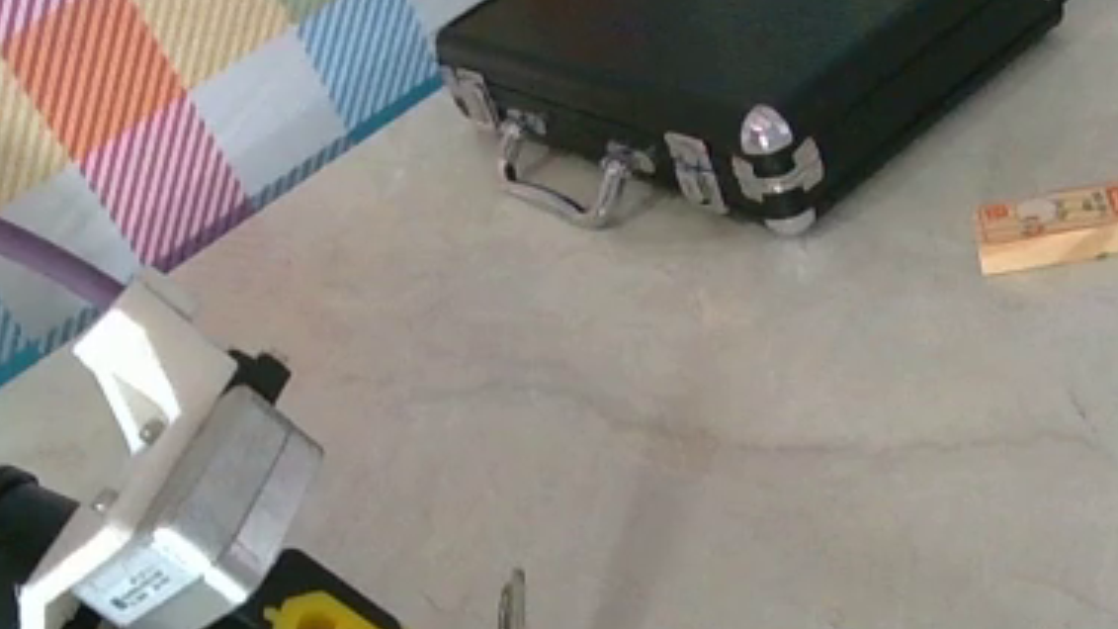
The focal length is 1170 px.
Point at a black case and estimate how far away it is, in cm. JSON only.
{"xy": [733, 48], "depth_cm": 54.3}
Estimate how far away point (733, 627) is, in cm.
37.7
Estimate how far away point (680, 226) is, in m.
0.567
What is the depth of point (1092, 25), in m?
0.571
